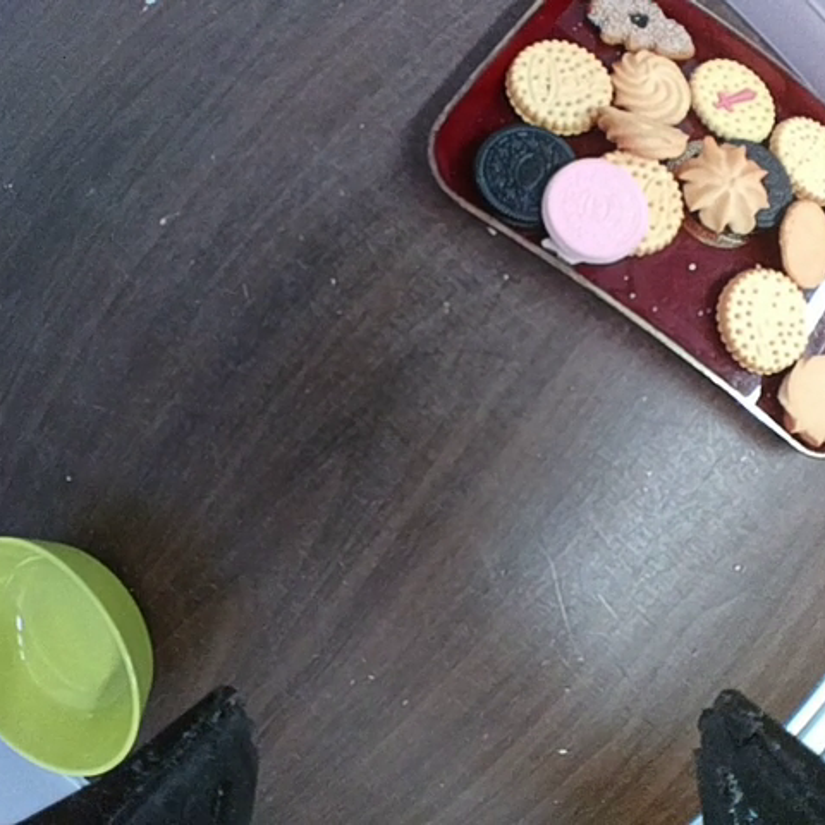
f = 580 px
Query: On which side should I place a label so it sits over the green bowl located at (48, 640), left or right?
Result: left
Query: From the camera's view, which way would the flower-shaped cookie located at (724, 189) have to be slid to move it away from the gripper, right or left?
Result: right
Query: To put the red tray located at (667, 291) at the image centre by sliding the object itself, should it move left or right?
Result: left
